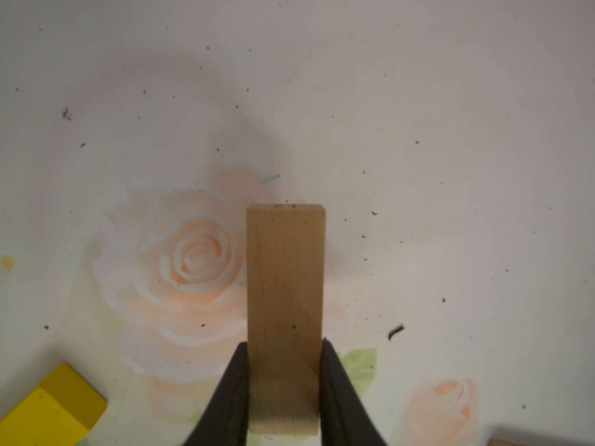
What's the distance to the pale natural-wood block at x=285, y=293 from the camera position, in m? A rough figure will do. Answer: The depth is 0.09 m.
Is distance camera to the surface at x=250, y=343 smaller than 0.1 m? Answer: Yep
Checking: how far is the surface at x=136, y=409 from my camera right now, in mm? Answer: Approximately 128 mm.
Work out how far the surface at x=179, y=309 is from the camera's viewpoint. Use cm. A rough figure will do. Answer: 12 cm, roughly.
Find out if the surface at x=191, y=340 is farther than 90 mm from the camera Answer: Yep
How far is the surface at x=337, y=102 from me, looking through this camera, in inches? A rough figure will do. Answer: That's 5 in.
